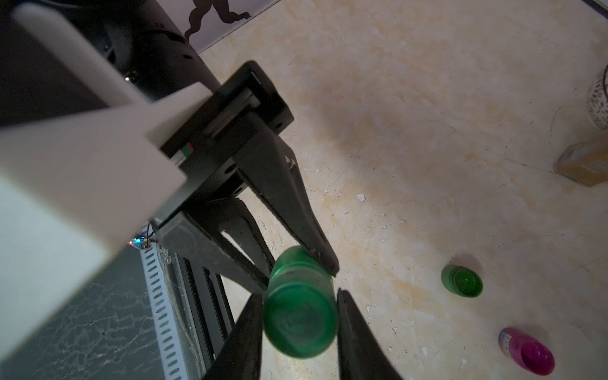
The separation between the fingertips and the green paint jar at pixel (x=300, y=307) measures 0.9 centimeters.
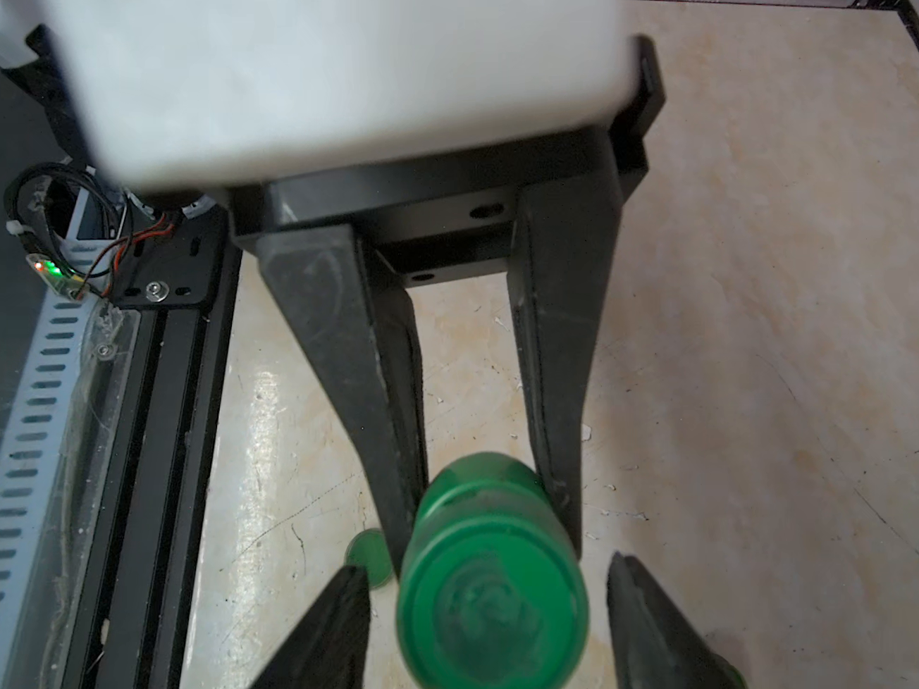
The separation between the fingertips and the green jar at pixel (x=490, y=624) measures 1.6 centimeters.
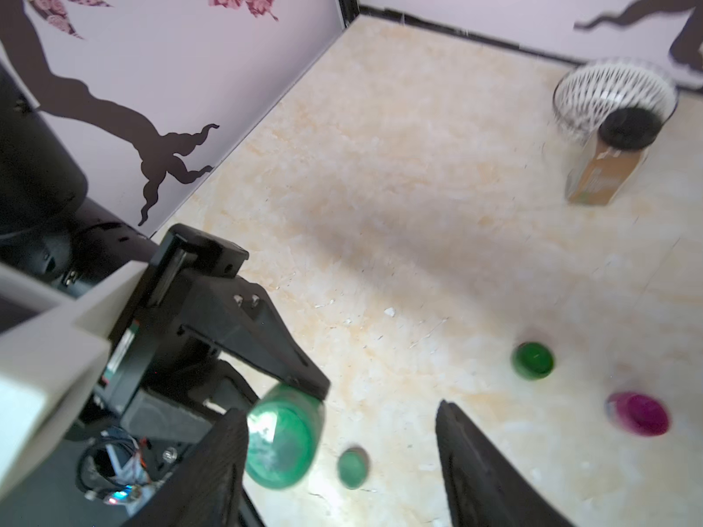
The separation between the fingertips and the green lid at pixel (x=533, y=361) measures 27.7 centimeters.
